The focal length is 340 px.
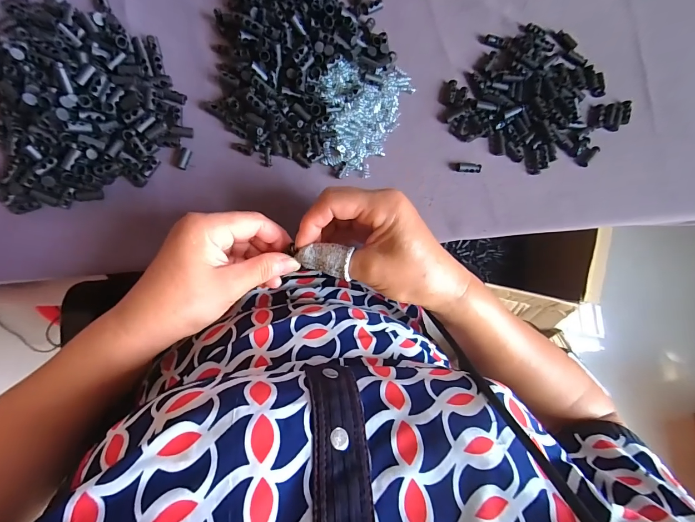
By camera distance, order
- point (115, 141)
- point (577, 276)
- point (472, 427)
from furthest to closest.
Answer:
point (577, 276), point (115, 141), point (472, 427)

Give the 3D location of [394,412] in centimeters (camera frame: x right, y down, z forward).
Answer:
(2.6, 8.6, 19.4)

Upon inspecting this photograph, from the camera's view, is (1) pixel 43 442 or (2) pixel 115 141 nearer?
(1) pixel 43 442

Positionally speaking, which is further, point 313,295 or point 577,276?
point 577,276

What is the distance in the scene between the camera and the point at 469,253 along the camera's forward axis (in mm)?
800

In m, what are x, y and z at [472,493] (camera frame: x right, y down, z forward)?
(0.063, 0.118, 0.175)

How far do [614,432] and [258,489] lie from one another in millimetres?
274

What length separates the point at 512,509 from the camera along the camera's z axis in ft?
0.574

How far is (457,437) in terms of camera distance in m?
0.186

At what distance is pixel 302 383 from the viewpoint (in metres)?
0.199

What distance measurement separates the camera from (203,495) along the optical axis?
0.150 m

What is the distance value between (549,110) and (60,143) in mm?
449

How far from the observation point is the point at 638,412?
1.228 metres

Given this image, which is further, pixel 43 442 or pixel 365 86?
pixel 365 86

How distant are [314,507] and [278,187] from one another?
0.255 metres

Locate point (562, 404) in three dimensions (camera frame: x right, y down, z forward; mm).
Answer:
(177, 119, 290)

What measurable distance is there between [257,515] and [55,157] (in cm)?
29.5

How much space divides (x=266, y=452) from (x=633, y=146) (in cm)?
48.0

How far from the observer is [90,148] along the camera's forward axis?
0.265 m

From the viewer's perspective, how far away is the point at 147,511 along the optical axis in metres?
0.145

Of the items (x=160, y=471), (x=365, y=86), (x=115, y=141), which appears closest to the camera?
(x=160, y=471)

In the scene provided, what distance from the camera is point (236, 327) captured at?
0.257 m

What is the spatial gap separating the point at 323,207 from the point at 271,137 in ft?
0.372
